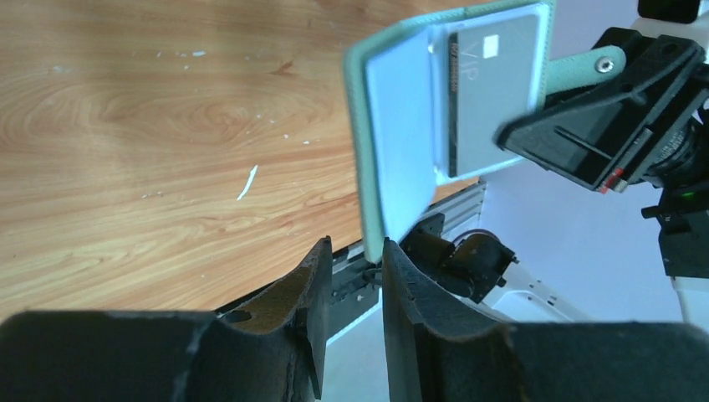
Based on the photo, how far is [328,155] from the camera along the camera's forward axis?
0.377 metres

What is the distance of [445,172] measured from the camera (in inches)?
9.03

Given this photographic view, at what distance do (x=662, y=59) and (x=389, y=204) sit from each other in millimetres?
192

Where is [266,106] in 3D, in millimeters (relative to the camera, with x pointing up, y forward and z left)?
(81, 301, 79)

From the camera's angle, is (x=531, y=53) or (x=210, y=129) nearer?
(x=531, y=53)

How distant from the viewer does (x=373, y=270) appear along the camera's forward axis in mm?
505

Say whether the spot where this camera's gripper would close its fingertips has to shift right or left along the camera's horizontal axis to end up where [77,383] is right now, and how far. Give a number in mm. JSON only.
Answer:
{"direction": "left", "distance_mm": 23}

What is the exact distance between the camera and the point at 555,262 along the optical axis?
2.434ft

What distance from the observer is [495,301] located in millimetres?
474

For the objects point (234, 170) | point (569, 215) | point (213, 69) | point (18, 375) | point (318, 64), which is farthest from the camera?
point (569, 215)

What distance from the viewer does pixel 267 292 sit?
0.091m

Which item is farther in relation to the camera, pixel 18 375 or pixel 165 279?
pixel 165 279

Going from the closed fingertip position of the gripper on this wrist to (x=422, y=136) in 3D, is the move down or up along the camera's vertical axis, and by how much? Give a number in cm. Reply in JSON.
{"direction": "up", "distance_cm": 5.4}

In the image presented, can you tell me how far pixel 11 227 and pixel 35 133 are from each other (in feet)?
0.175

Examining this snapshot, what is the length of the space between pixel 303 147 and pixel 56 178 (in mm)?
191

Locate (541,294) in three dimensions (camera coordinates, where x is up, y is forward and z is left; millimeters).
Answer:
(-117, 467, -234)

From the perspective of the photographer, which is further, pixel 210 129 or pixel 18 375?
pixel 210 129

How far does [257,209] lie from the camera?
0.326 metres

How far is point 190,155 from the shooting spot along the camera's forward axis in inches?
10.36

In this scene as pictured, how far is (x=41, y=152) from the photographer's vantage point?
197 mm

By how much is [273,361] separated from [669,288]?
0.813 m

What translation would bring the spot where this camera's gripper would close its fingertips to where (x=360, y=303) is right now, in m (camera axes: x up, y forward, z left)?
(-0.122, 0.361, -0.001)

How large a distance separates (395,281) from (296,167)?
0.867 feet

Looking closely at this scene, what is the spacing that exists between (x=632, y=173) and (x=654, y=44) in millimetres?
80

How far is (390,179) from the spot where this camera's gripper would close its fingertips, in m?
0.039

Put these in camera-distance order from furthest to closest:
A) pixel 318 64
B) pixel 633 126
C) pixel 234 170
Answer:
1. pixel 318 64
2. pixel 234 170
3. pixel 633 126

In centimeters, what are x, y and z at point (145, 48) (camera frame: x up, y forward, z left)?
(9.6, 22.1, 13.3)
